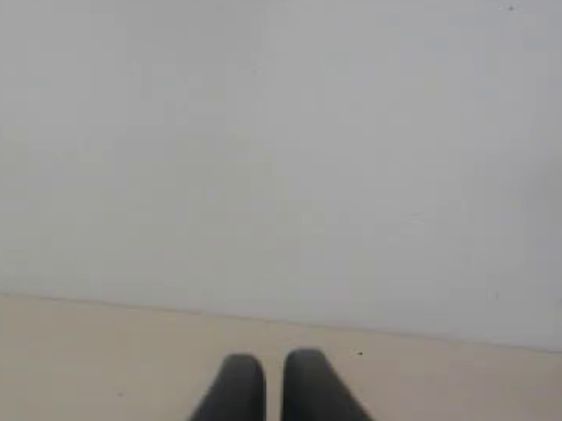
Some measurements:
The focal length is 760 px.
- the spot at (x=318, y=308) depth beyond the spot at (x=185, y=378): 97 mm
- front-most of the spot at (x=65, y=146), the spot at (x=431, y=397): the spot at (x=431, y=397)
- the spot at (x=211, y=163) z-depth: 670 mm
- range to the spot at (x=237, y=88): 646 mm
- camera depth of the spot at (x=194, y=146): 668 mm
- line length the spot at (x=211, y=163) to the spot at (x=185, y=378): 189 mm
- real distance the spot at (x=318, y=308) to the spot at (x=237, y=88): 212 mm
